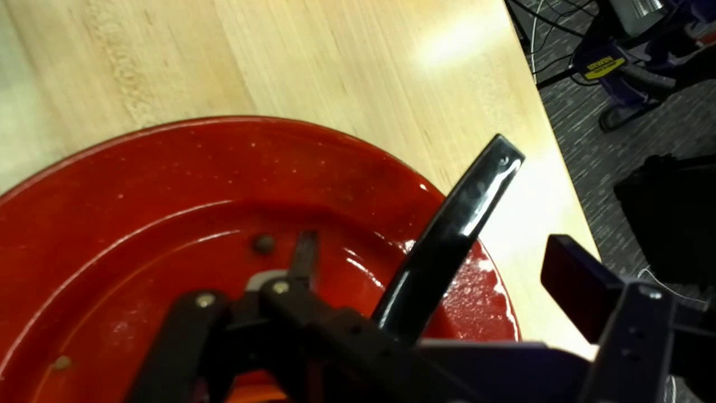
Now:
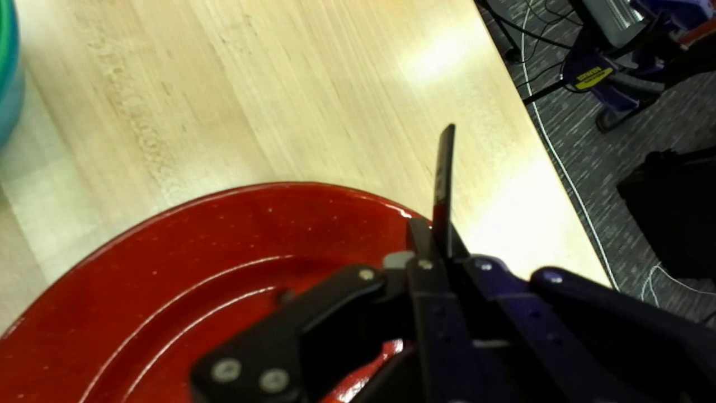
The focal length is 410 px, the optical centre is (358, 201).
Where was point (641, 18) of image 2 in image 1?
[660, 6]
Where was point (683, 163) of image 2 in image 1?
[682, 169]
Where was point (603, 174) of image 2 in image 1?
[601, 174]
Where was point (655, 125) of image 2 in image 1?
[658, 129]
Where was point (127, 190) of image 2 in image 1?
[99, 123]
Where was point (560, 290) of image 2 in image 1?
on the gripper
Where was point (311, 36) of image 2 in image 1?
out of view
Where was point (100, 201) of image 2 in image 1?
[68, 132]
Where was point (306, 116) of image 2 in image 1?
[300, 64]
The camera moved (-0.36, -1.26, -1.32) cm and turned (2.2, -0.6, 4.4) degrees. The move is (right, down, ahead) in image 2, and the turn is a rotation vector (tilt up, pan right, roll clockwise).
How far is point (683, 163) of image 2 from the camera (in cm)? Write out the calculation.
In image 1: (682, 169)
Lens distortion: small
Without the rotation = (682, 169) rotated by (-2.2, 0.6, -4.4) degrees = (685, 160)
Disparity in y = 160 − 163 = -3 px, too small to triangulate
Depth by eye ≈ 160.8 cm
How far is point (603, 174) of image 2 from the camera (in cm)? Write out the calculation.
In image 1: (601, 174)
Lens distortion: small
Without the rotation = (601, 174) rotated by (-2.2, 0.6, -4.4) degrees = (604, 171)
Disparity in y = 171 − 174 = -3 px, too small to triangulate
Depth by eye ≈ 172.2 cm
